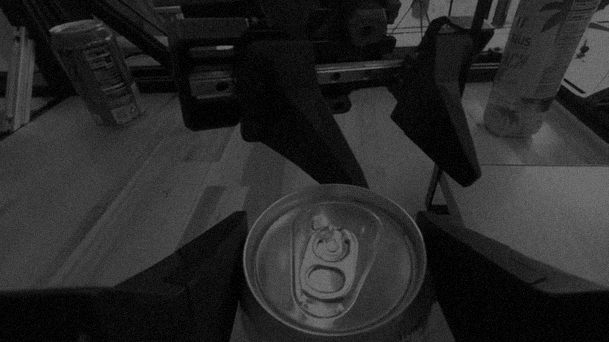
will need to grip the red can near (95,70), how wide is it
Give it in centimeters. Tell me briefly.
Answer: 6.5cm wide.
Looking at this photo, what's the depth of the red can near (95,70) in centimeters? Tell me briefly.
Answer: Around 36.1cm.
